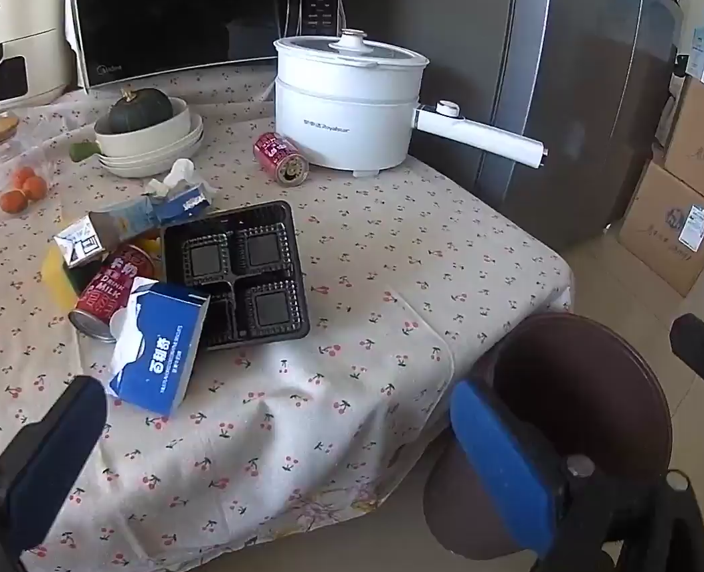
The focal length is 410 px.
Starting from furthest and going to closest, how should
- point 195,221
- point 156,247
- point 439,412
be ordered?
point 439,412 → point 156,247 → point 195,221

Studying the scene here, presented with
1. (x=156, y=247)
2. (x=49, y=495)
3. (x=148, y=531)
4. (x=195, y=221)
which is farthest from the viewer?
(x=156, y=247)

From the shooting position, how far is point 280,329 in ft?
1.058

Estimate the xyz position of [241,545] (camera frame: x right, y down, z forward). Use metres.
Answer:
(-0.101, 0.273, 0.356)

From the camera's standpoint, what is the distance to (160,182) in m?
0.511

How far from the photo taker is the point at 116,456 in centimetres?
24.5

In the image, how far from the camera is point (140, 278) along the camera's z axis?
0.309 meters

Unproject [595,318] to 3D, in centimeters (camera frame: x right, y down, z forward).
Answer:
(60.1, 8.4, 87.7)

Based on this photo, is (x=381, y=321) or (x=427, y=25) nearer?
(x=381, y=321)

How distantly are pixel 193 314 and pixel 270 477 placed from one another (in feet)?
0.457

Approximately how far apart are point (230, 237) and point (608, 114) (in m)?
0.858

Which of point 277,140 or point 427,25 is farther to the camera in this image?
point 427,25

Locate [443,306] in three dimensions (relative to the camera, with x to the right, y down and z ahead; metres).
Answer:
(0.089, 0.020, 0.395)

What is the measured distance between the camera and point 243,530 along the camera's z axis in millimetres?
284

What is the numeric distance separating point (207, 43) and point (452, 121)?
1.330 feet

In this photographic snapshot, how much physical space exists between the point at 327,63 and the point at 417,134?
38.4cm

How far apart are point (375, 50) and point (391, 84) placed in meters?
0.099

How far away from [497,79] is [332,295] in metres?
0.485

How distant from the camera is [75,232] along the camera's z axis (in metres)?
0.284

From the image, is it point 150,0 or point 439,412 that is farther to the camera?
point 150,0

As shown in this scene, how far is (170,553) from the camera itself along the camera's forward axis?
0.829ft

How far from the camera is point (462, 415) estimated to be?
0.347ft

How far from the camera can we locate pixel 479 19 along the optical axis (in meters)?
0.567
